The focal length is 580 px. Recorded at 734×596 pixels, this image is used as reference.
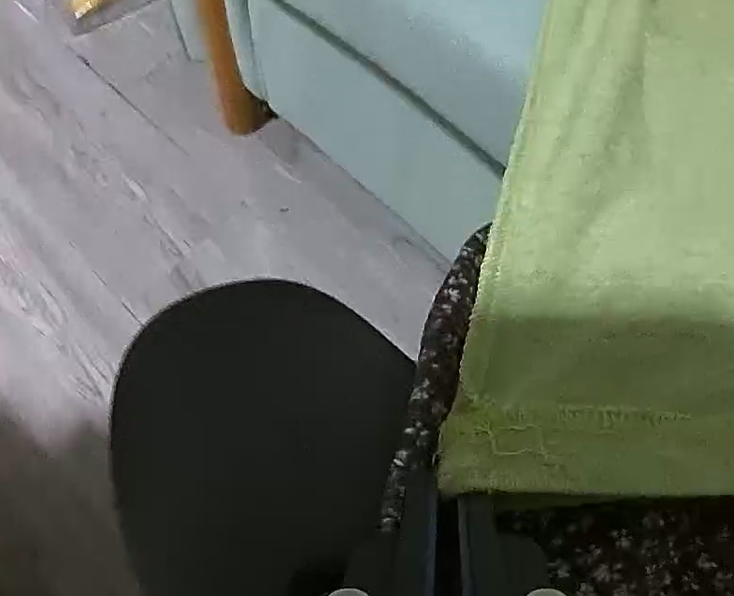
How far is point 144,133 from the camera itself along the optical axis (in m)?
0.664

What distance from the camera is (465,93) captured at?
0.298 metres

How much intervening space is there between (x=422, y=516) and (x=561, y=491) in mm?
38

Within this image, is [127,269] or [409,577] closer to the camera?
[409,577]

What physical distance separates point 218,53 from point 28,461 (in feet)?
1.510

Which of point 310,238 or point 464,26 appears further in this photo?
point 310,238

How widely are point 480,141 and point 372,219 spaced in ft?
1.022

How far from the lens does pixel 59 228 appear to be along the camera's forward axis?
0.616 m

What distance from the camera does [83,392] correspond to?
0.549 meters

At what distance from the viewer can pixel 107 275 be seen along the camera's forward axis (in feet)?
1.960

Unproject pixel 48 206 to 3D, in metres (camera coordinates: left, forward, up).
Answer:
(0.395, 0.626, 0.115)

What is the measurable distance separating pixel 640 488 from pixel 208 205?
0.584 meters

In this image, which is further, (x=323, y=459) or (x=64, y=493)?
(x=64, y=493)

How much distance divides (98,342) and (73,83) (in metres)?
0.389

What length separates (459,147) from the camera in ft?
1.191

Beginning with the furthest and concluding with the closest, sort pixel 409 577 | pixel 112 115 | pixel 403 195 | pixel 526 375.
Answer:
pixel 112 115
pixel 403 195
pixel 526 375
pixel 409 577

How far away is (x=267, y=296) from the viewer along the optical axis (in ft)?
0.536

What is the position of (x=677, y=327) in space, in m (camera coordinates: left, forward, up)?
(-0.088, 0.147, -0.008)

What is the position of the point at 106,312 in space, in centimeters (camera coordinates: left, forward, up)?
(28.5, 58.2, -1.2)

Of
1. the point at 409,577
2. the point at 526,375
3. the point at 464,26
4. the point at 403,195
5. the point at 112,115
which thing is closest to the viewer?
the point at 409,577

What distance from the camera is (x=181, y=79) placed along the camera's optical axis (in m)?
0.693

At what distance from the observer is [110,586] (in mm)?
481

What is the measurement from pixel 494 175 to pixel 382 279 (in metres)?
0.263
